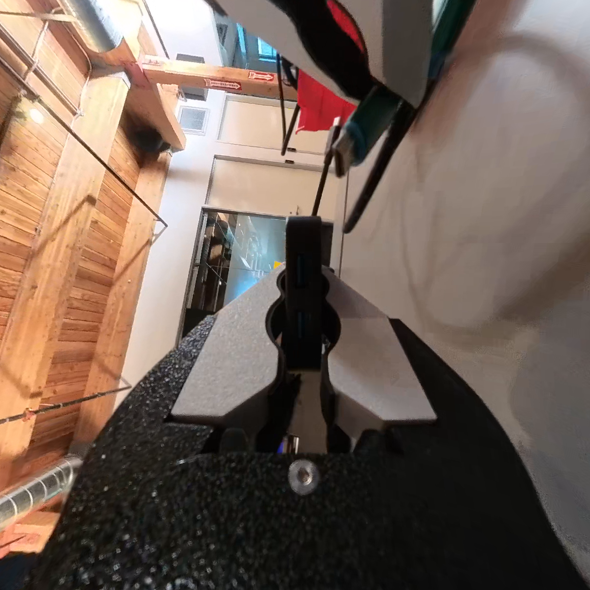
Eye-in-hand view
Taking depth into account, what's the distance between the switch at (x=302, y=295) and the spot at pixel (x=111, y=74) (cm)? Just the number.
450.8
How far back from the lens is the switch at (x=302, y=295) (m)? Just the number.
0.096
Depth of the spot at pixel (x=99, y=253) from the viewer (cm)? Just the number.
359.0
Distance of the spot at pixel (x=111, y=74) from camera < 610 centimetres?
Yes.
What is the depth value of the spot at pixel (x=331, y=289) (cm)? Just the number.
11.1
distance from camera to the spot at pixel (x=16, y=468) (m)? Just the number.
2.424
